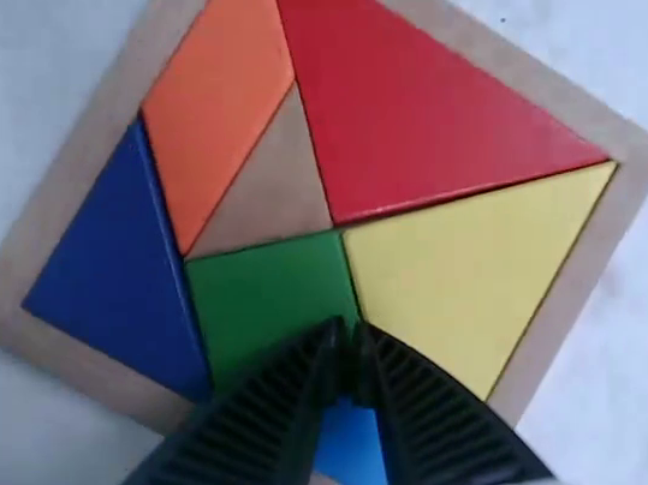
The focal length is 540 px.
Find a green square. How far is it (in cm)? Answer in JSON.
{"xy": [265, 297], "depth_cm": 12.5}
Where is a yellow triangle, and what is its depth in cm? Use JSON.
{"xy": [474, 271], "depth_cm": 13.1}
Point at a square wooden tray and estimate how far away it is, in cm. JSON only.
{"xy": [594, 241], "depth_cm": 13.3}
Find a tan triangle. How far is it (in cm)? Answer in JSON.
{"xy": [265, 187], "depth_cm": 12.6}
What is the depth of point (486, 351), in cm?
13.2
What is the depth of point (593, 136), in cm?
13.3
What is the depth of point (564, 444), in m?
0.14
